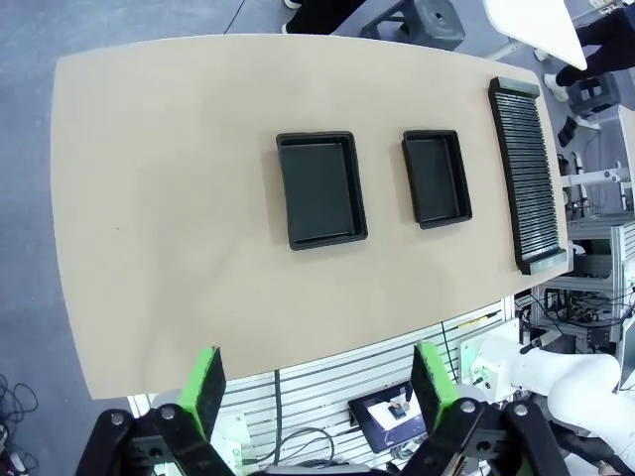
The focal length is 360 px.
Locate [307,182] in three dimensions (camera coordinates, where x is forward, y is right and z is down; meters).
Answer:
(0.604, -0.018, -0.101)

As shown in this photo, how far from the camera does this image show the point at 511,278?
77.4 centimetres

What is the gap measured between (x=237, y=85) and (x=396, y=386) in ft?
2.46

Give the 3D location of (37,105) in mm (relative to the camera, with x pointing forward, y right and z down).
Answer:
(1105, -1201, -586)

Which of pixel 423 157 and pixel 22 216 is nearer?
pixel 423 157

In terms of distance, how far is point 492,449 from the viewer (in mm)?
102

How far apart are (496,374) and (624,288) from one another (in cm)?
118.0

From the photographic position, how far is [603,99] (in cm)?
211.0

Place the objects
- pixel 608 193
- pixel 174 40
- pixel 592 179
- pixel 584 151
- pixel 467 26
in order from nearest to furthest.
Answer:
pixel 174 40, pixel 592 179, pixel 467 26, pixel 584 151, pixel 608 193

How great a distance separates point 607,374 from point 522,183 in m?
0.49

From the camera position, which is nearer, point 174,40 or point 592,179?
point 174,40

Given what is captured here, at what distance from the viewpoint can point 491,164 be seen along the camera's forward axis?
2.471 feet

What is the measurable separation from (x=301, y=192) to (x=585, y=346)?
2841 mm

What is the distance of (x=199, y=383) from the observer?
0.432 ft

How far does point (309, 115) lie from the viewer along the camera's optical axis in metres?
0.60

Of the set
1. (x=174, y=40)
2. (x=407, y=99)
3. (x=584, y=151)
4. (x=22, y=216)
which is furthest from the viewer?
(x=584, y=151)

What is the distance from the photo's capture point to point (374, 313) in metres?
0.65

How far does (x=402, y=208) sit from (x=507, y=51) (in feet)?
3.04

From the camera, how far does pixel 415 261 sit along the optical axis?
2.226 feet

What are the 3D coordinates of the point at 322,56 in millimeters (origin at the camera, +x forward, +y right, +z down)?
(614, 10, -353)

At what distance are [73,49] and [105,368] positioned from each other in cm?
144.2

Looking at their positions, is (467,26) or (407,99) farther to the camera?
(467,26)

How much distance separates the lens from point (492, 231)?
751 mm
